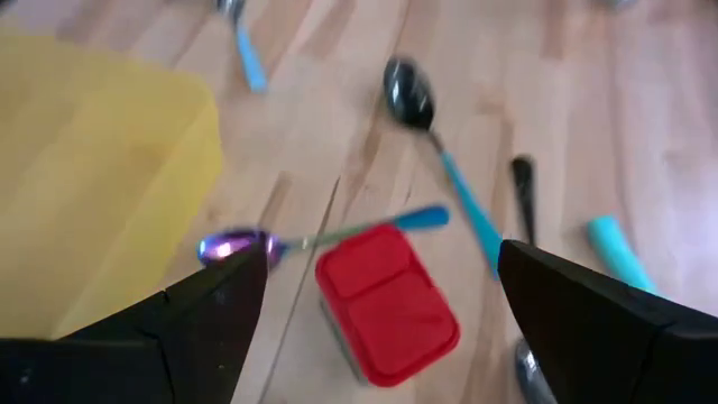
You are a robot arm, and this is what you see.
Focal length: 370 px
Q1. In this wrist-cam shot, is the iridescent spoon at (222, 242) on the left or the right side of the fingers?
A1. Left, judging by the image.

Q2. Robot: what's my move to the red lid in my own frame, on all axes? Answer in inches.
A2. Travel 0.2 inches right, 1.9 inches down and 1.4 inches forward.

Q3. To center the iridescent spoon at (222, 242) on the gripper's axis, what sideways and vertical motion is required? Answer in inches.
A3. The in-plane displacement from the gripper axis to the iridescent spoon at (222, 242) amounts to 3.8 inches left and 2.1 inches down.

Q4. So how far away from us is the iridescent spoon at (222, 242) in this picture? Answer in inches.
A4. Maybe 9.3 inches.

